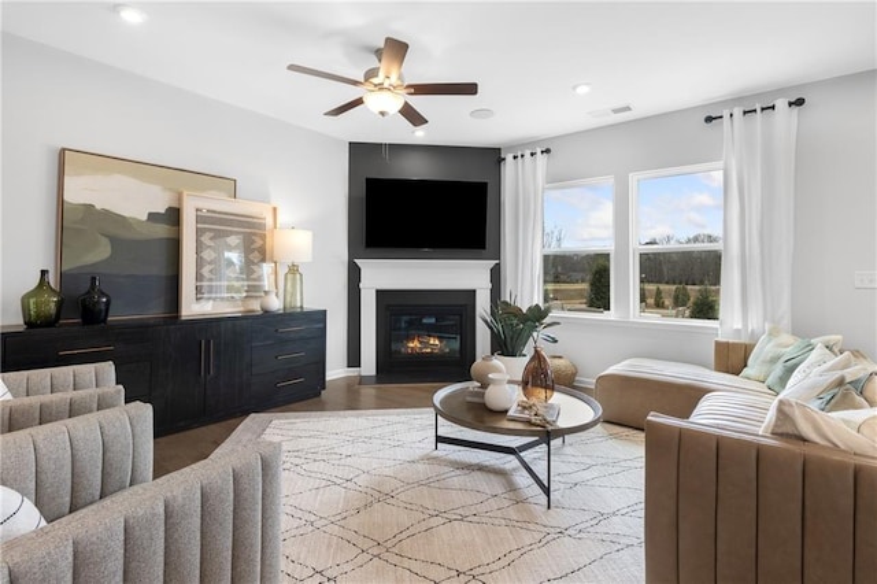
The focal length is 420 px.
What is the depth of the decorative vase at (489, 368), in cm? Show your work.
Edges: (473, 380), (500, 361)
True size ≈ 22.1 cm
Size in the image = √((500 - 473)² + (380 - 361)²) = 33 px
Distance from the camera = focal length × true size / size in the image = 420 × 22.1 / 33 = 281.3 cm
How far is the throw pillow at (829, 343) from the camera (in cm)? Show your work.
Edges: (812, 338), (840, 352)
True size ≈ 21.2 cm
Size in the image = √((840 - 812)² + (352 - 338)²) = 31 px
Distance from the camera = focal length × true size / size in the image = 420 × 21.2 / 31 = 287.2 cm
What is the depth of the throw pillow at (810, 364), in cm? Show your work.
Edges: (784, 389), (837, 353)
True size ≈ 39.4 cm
Size in the image = √((837 - 784)² + (389 - 353)²) = 64 px
Distance from the camera = focal length × true size / size in the image = 420 × 39.4 / 64 = 258.6 cm
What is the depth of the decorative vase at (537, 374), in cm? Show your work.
Edges: (537, 346), (537, 403)
True size ≈ 34.1 cm
Size in the image = 403 - 346 = 57 px
Distance from the camera = focal length × true size / size in the image = 420 × 34.1 / 57 = 251.3 cm
